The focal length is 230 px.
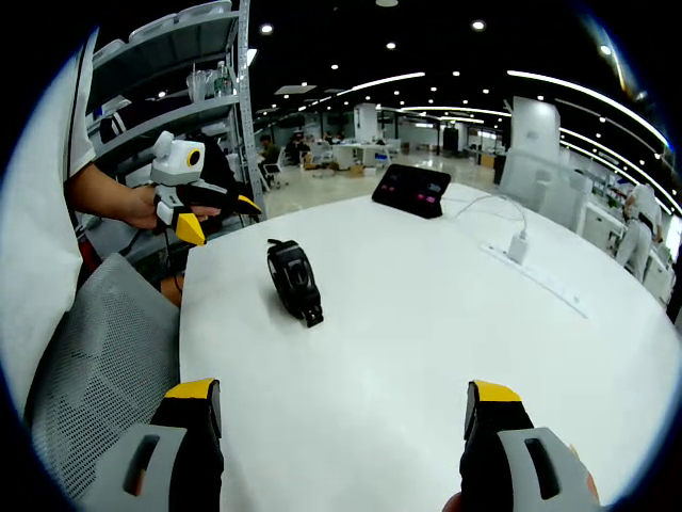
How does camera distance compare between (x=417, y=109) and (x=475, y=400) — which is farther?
(x=417, y=109)

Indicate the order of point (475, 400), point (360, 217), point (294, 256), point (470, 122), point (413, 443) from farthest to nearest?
point (470, 122) → point (360, 217) → point (294, 256) → point (413, 443) → point (475, 400)

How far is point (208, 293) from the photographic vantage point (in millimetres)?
345

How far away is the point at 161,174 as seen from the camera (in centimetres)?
21.1

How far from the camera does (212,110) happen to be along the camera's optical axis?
74.3 centimetres

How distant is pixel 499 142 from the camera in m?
3.731

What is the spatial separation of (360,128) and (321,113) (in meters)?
1.238

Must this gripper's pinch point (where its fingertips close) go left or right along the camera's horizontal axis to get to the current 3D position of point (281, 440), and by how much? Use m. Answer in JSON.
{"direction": "left", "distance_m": 0.060}

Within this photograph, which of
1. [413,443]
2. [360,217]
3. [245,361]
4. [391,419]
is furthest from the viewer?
[360,217]

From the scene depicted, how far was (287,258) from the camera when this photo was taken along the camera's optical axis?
27.7cm

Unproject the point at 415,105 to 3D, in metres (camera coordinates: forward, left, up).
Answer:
(4.509, -1.870, 4.329)

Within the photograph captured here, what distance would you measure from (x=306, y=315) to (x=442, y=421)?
7.88 inches

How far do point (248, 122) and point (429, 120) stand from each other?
5742mm

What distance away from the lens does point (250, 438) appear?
0.155m

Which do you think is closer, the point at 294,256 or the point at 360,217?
the point at 294,256

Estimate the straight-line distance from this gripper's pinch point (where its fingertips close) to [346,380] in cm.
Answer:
9.7

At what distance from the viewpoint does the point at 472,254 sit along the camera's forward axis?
1.246 feet

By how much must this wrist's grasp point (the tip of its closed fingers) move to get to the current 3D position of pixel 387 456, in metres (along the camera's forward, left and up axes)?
(0.017, -0.034, -0.096)

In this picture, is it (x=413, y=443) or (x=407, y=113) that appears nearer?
(x=413, y=443)

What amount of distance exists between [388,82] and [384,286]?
19.194ft

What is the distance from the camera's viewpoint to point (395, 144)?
4358 millimetres

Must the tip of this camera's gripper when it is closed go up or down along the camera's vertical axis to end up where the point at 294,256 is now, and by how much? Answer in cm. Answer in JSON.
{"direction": "up", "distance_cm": 8.0}

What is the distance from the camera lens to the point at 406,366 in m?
0.217

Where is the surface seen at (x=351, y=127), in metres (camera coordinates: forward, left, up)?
(5.208, -0.210, 3.867)

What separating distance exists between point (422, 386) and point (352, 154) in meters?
4.643

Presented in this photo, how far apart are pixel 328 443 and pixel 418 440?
79mm

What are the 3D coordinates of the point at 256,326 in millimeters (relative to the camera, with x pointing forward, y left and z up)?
(273, 113, -73)
